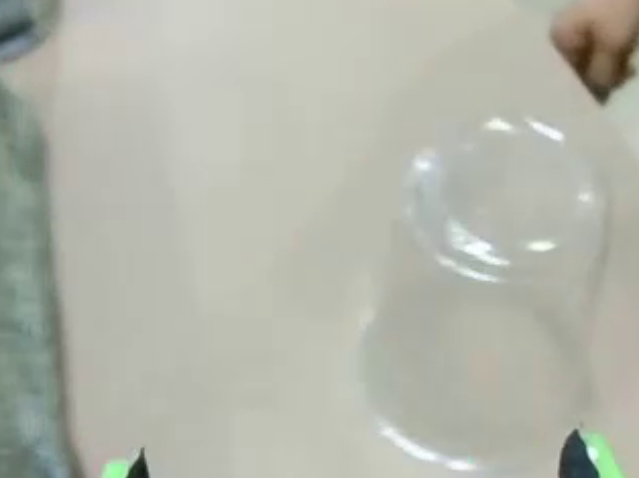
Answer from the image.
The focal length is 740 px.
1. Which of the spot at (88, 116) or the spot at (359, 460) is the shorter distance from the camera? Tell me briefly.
the spot at (359, 460)
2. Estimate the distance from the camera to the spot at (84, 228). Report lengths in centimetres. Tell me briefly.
Roughly 34.1 centimetres.
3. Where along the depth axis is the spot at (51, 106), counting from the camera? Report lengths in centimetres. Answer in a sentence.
I'd say 40.2 centimetres.
